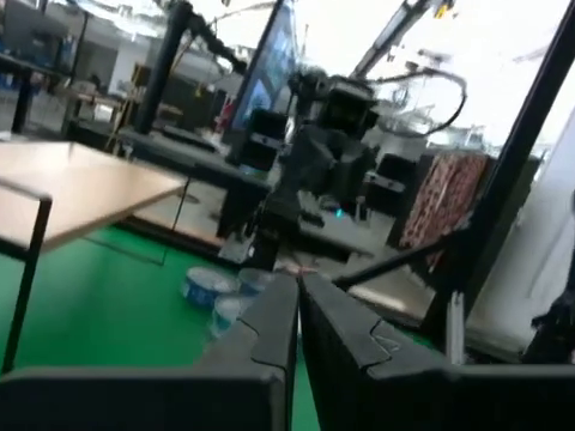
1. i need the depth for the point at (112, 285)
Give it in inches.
20.4in.
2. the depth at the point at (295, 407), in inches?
16.2in.
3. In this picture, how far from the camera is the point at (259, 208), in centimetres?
73.9cm.
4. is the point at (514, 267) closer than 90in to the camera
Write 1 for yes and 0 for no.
0
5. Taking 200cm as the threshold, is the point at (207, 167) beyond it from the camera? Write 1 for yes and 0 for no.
0
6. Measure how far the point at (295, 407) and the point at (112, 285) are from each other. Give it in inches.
11.5in.
